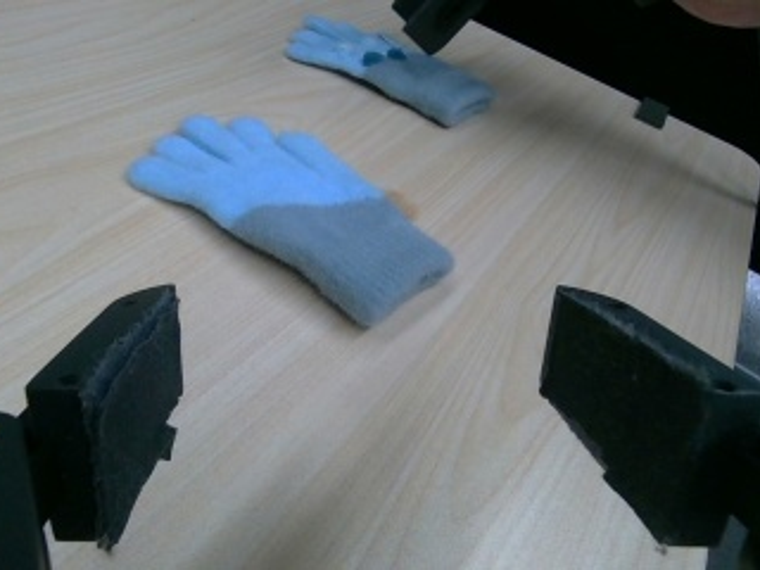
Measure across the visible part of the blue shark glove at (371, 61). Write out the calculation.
Actual span ≈ 13.1 cm
Edge pixels: (299, 30), (482, 109)
Span in pixels = √((482 − 299)² + (109 − 30)²) = 199 px
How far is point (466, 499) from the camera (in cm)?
15.1
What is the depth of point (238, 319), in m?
0.179
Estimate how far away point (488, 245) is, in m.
0.236
